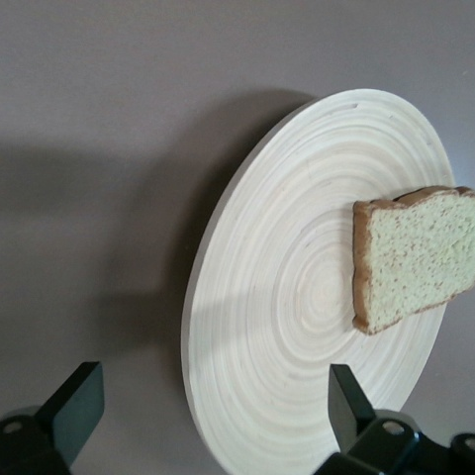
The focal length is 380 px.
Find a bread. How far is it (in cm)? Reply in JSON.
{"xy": [420, 242], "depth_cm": 33.1}
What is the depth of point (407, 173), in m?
0.329
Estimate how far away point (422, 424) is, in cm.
52.0
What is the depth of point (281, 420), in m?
0.301
